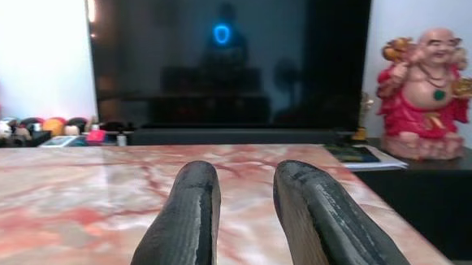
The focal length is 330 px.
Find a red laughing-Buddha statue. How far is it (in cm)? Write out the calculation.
Location: (424, 93)
Edges: (424, 33), (424, 158)
Apparent size = 158 − 33 = 125 px
Real size ≈ 43.8 cm
Depth = focal length × real size ÷ apparent size = 330 × 43.8 ÷ 125 = 115.6 cm
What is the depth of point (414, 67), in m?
1.140
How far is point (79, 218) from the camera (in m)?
0.431
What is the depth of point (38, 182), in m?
0.566
